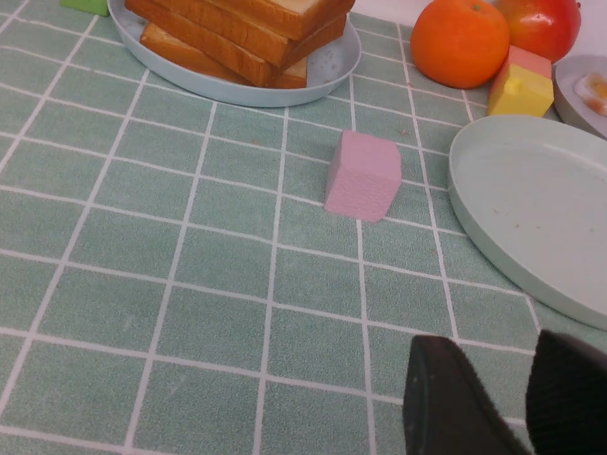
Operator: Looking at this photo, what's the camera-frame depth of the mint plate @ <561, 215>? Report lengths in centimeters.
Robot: It's 38.0 centimeters away.
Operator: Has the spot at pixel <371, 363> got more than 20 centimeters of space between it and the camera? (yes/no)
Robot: Yes.
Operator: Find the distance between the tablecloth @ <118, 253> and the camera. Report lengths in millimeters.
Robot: That's 255 millimeters.
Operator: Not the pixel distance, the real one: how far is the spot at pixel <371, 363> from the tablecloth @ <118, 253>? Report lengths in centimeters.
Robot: Just about 12.4 centimeters.
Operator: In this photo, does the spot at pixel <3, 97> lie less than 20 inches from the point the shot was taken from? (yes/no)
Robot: Yes.
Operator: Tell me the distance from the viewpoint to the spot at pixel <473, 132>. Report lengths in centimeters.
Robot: 40.4 centimeters.
